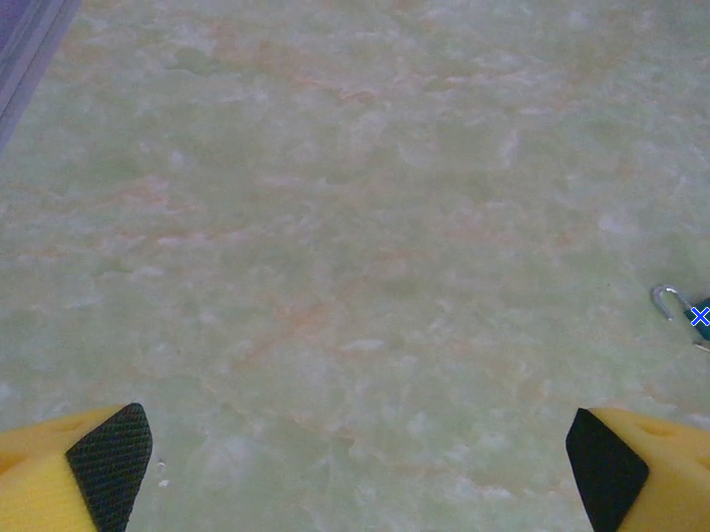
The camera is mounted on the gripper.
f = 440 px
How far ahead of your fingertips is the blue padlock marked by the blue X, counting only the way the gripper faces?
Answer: Roughly 19.0cm.
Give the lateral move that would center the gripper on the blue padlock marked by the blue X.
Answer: 24.4cm to the right.
